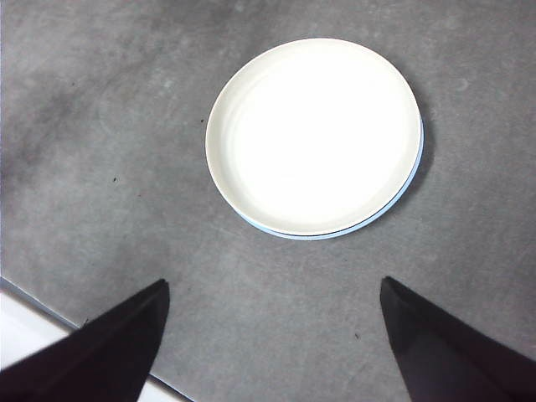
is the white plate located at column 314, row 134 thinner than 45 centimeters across Yes.
